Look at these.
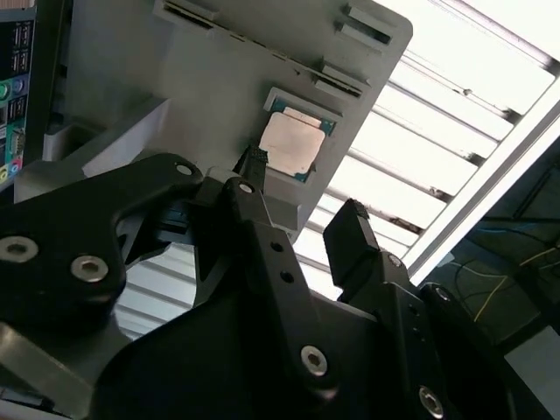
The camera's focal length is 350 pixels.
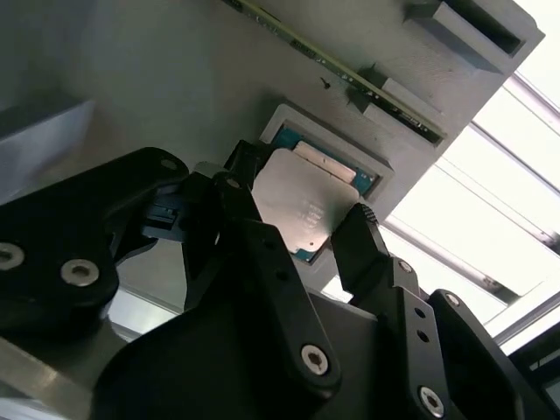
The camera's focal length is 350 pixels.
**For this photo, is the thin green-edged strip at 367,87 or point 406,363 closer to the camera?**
Point 406,363

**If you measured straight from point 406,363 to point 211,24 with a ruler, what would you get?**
5.1 in

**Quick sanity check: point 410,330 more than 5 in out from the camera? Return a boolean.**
False

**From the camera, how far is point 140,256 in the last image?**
7.2 in

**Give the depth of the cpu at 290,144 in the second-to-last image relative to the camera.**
10.2 in

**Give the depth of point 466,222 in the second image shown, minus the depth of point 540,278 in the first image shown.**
-45.9 in

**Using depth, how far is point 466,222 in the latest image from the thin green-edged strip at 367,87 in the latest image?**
4.2 in

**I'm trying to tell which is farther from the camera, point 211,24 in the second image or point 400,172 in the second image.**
Point 400,172 in the second image

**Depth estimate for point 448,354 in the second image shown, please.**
3.9 in

